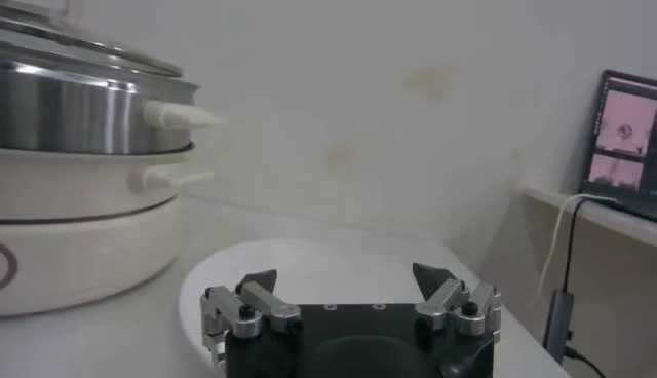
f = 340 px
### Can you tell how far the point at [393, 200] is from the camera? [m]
0.722

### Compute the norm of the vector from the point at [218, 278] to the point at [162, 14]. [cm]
53.3

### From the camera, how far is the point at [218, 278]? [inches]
14.9

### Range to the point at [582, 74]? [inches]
27.5

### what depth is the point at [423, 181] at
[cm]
71.8

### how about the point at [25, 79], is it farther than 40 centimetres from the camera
no

